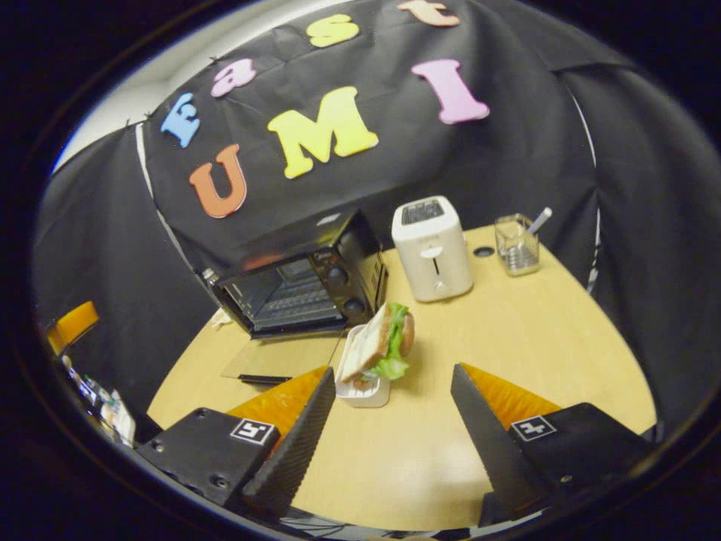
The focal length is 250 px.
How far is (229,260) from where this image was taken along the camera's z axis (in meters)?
1.06

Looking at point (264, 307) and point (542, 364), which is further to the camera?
point (264, 307)

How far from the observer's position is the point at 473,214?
0.73 metres

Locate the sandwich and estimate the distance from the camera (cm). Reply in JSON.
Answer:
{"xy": [380, 343], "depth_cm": 24.7}

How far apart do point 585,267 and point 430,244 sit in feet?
3.02

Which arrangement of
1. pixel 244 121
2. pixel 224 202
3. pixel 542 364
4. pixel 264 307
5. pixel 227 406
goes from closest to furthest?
pixel 542 364 → pixel 227 406 → pixel 264 307 → pixel 244 121 → pixel 224 202

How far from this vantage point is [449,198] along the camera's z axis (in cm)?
72.3

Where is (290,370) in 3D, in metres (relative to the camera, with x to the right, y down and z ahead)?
(-0.146, 0.224, 0.433)

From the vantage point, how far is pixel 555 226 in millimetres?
669

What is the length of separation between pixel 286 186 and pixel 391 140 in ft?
1.39

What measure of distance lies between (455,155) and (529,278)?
0.50 meters

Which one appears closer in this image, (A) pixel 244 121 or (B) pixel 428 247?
(B) pixel 428 247

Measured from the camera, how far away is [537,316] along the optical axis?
0.31 metres

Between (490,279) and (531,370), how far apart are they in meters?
0.26

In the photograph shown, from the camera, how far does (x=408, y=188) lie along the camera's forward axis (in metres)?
0.74

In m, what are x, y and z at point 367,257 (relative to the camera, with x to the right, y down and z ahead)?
(0.015, -0.031, 0.499)

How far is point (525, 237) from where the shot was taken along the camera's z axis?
1.187 feet

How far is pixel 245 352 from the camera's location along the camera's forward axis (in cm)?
55.5
